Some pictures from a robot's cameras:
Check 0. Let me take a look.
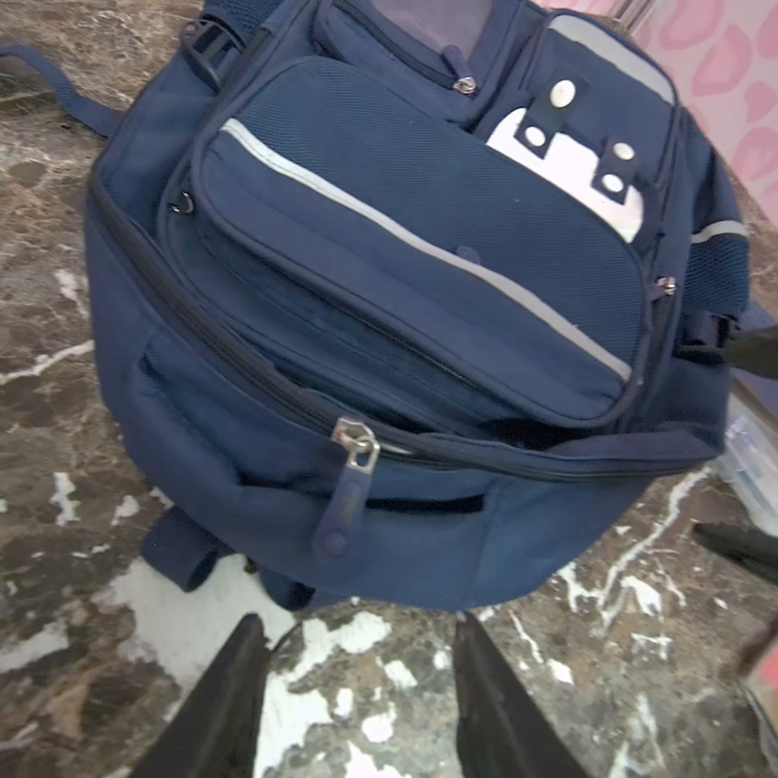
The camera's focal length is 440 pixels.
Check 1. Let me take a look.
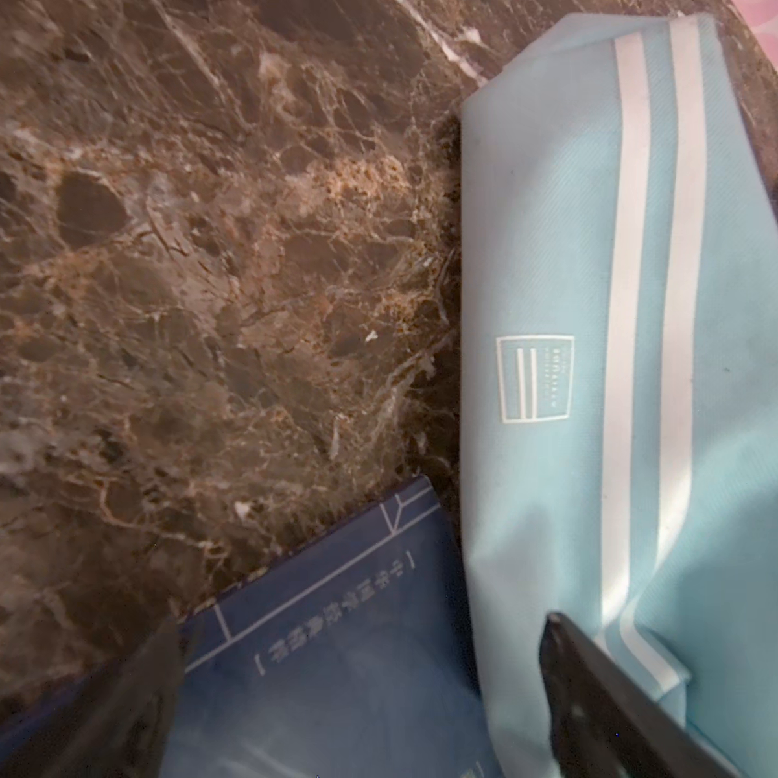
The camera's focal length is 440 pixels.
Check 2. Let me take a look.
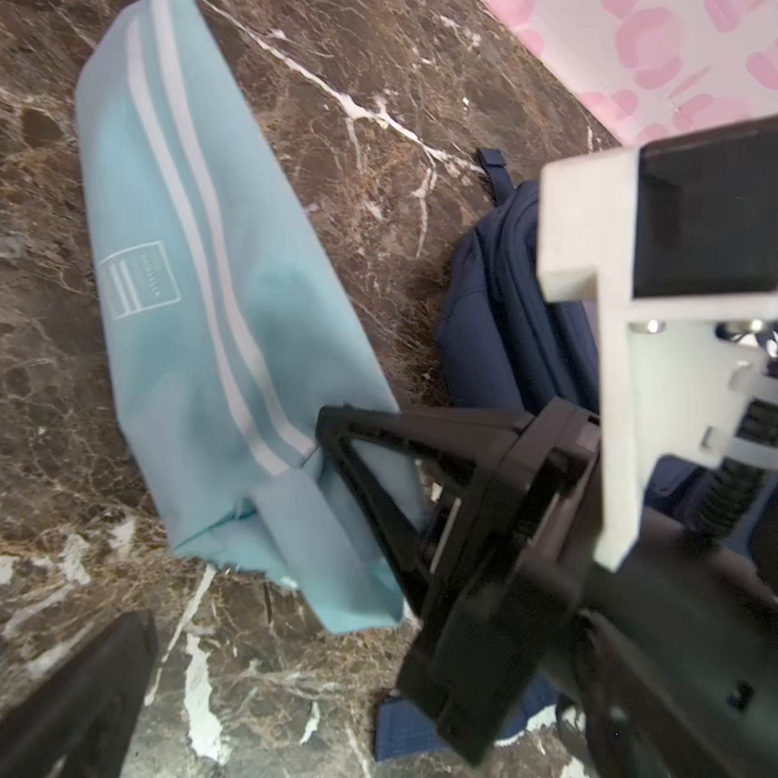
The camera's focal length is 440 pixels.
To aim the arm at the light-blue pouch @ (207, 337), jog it 0.056 meters to the left and 0.028 meters up.
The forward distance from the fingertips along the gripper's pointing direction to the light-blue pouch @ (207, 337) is 0.098 meters.
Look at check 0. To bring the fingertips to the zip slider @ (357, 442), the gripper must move 0.001 meters to the right, 0.015 meters up and 0.050 meters forward.
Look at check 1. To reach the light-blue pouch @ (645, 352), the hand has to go right.
